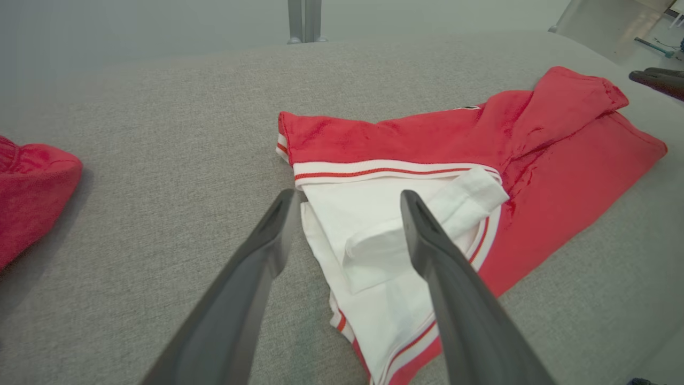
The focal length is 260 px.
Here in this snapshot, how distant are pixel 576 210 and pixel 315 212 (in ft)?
0.749

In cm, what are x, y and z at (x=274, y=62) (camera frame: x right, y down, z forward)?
(-8.5, -15.5, 33.2)

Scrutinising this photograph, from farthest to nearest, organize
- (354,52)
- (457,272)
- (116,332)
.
(354,52), (116,332), (457,272)

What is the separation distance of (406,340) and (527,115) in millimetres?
250

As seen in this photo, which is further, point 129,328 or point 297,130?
point 297,130

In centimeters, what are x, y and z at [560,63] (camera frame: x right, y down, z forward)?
(36.5, -20.0, 42.1)

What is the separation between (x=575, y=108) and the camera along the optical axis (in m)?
0.282

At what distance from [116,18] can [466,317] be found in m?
0.738

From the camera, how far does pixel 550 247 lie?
7.80 inches

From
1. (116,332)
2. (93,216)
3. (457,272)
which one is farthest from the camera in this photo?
(93,216)

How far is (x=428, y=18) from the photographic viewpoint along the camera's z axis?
74.2 cm

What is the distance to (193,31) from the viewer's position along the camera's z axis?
1.849 feet

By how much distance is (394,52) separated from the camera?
382 mm

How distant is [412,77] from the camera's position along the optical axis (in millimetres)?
330

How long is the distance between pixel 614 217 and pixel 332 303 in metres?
0.280

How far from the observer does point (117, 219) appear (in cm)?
18.3

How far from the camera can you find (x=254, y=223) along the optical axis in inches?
7.50

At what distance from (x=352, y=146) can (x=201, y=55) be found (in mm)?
270

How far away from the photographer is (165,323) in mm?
151

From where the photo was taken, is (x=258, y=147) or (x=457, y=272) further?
(x=258, y=147)

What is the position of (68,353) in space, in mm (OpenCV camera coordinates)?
(-154, 96, 137)

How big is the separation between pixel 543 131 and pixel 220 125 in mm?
311

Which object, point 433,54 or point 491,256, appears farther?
point 433,54
